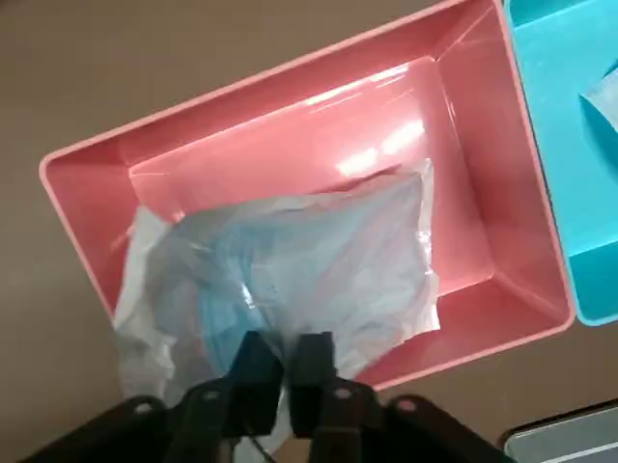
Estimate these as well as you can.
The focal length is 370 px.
Give the depth of point (171, 123) relative to the camera. A rough figure will do.
Answer:
0.28 meters
Verify: point (263, 349) has smaller depth from the camera than point (469, 43).
Answer:
yes
Would you say point (464, 39) or point (457, 177) is farther from the camera?
Answer:
point (457, 177)
How far back from the lens is point (503, 399)? A rough figure will do.
Answer:
0.39 meters
please estimate depth for point (41, 401)
A rough figure will do.
Answer:
0.40 meters
Estimate the real-world distance between point (171, 123) and point (41, 401). A rough figure will do.
Answer:
0.34 meters
Say how far point (464, 39) is from point (263, 349). A rough figure will do.
Answer:
0.27 meters
